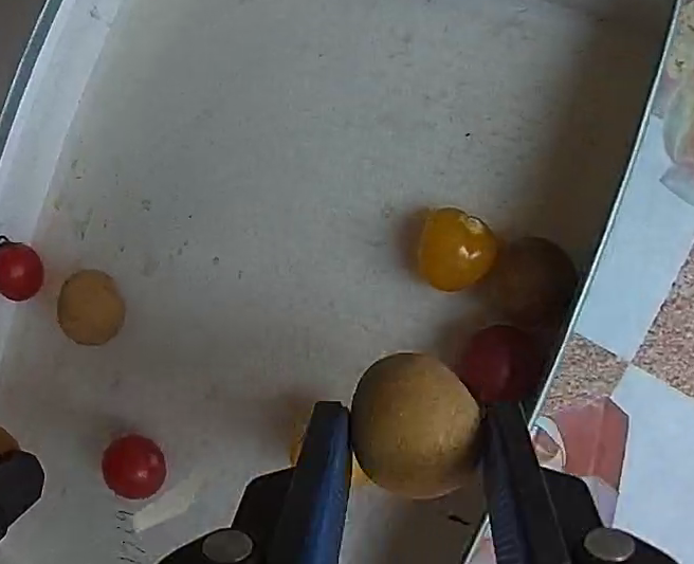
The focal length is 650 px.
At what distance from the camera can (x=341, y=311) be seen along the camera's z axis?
0.19m

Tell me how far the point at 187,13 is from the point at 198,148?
0.182 feet

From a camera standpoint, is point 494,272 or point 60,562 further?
point 60,562

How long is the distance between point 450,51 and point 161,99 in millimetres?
107

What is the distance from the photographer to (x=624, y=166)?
137 mm

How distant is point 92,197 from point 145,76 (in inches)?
1.96

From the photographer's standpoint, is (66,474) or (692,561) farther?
(66,474)

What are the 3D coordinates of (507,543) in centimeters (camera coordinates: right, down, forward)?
(2.2, 3.7, 8.4)

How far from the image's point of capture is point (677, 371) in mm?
160

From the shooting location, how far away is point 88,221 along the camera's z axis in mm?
237

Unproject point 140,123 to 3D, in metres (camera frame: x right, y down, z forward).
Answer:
(-0.078, -0.058, 0.230)

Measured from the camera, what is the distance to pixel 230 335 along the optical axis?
0.683 ft

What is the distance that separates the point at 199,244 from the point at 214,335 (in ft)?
0.10

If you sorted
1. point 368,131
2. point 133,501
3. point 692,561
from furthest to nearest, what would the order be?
point 133,501 → point 368,131 → point 692,561

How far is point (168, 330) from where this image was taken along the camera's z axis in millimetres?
218

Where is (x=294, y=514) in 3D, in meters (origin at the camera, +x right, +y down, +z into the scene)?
(-0.008, 0.032, 0.086)

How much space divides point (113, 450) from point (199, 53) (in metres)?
0.14

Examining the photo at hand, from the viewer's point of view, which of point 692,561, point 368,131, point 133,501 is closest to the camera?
point 692,561

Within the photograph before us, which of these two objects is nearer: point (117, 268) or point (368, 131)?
point (368, 131)

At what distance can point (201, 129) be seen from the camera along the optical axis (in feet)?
0.72

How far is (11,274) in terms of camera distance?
9.07 inches

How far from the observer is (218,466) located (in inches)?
8.20

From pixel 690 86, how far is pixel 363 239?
0.11 m
